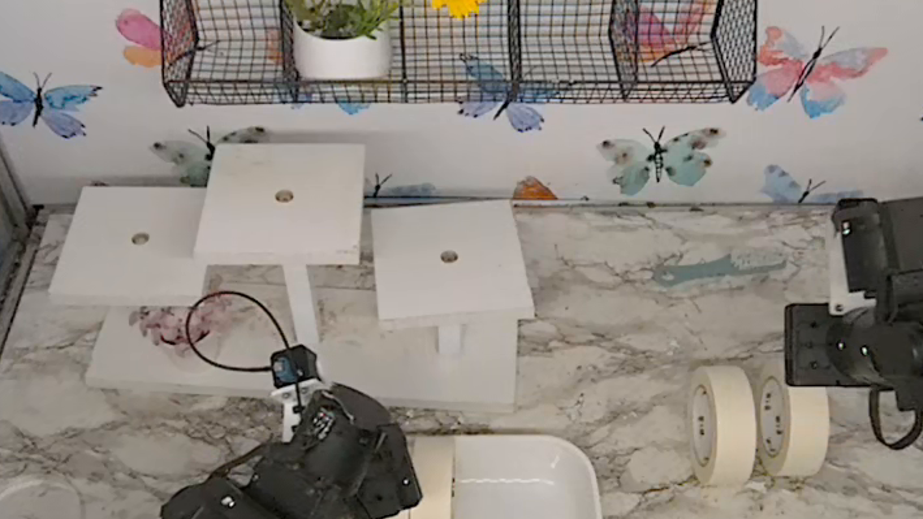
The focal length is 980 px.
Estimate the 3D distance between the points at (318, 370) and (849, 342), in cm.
39.8
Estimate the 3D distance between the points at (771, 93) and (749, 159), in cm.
9.2
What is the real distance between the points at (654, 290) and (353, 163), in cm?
41.2
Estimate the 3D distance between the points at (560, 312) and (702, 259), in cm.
19.6
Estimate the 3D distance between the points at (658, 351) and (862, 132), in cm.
36.6
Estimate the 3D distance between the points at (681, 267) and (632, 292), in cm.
7.5
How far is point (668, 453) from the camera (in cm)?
101.8
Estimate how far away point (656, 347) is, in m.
1.105
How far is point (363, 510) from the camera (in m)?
0.763
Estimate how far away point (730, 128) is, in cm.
118.9
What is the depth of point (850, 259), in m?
0.681
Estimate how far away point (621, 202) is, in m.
1.270
